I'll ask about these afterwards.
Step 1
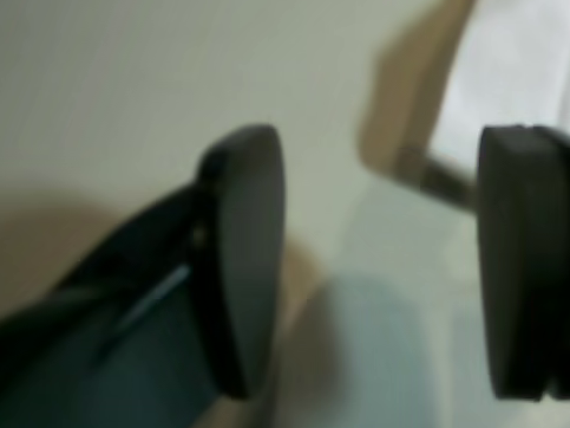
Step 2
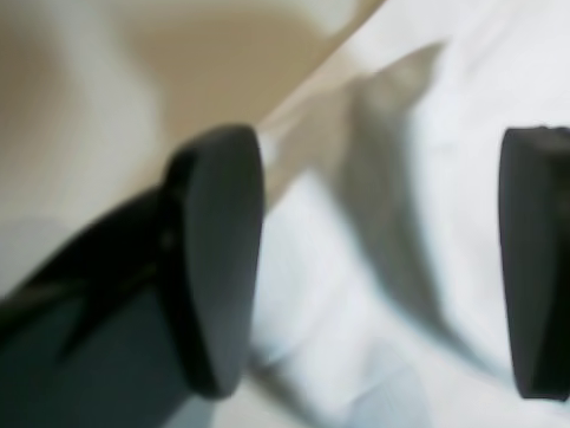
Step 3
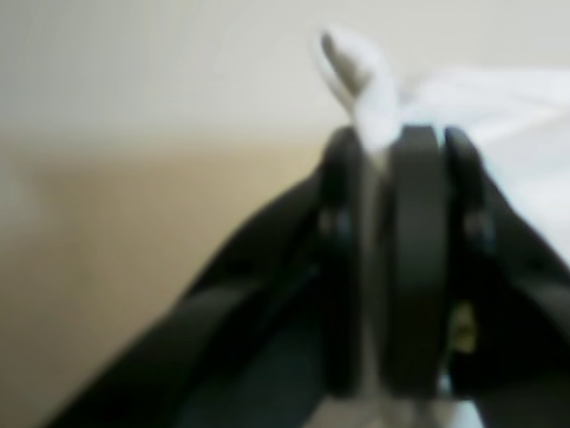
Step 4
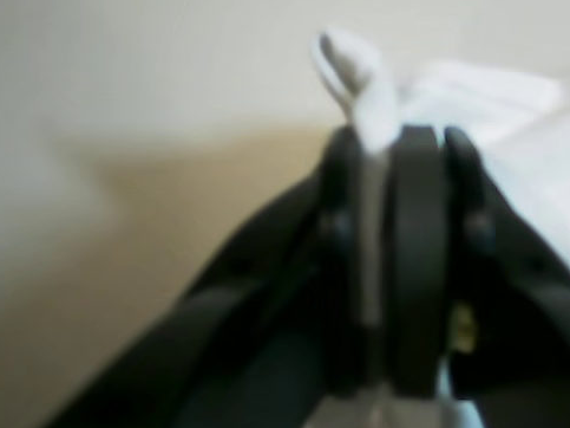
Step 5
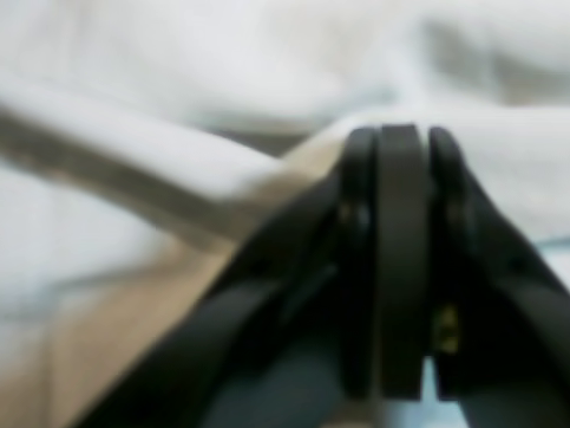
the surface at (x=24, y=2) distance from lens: 17cm
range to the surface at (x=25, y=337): 16cm
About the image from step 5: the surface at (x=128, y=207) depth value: 15cm
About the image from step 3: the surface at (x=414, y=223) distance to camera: 10cm
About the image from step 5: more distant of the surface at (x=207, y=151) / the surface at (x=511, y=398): the surface at (x=207, y=151)
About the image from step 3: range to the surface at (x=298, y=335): 9cm
